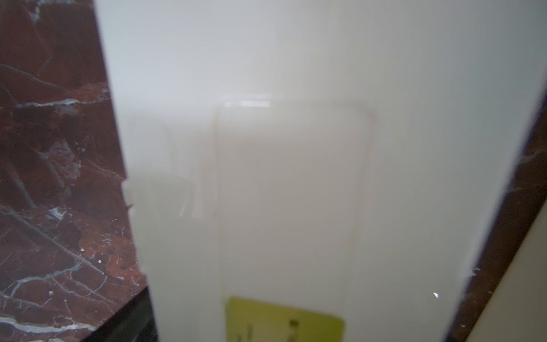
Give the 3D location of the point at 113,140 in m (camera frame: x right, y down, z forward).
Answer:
(-0.106, -0.021, 0.132)

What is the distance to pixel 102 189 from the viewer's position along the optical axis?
0.466 feet

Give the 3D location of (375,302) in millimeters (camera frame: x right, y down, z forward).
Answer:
(46, 52, 82)

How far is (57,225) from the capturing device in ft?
0.49

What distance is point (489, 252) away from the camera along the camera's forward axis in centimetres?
15.1

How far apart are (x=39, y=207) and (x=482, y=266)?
1.150 feet

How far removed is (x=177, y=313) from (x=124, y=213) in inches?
3.94

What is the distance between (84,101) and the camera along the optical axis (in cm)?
12.5

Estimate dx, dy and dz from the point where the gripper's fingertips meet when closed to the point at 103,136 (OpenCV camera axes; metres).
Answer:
(-0.112, -0.074, 0.036)

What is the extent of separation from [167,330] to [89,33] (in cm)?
15.8

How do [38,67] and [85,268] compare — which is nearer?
[38,67]

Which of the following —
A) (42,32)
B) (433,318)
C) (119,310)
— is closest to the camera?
(119,310)

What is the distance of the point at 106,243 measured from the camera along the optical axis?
0.508 feet

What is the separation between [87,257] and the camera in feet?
0.52

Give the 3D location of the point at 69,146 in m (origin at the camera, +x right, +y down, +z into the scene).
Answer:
(-0.138, -0.017, 0.134)

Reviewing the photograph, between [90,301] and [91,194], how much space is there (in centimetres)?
10.1

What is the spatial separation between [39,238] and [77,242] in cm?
3.0

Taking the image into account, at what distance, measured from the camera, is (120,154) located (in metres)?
0.14

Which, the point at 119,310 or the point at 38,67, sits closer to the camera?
the point at 119,310

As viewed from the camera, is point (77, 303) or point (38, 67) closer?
point (38, 67)

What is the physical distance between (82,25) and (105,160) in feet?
0.25

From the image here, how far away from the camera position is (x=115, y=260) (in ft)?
0.52

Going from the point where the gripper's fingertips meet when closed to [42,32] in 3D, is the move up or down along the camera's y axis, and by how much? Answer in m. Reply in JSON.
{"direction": "up", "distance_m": 0.129}

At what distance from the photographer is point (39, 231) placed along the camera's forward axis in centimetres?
15.3

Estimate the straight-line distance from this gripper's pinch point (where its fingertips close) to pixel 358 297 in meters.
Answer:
0.04

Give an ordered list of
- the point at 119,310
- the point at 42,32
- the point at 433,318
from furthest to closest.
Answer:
the point at 433,318 → the point at 42,32 → the point at 119,310

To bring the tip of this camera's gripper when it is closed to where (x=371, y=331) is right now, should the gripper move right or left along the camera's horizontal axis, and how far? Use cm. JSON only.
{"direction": "right", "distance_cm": 4.4}
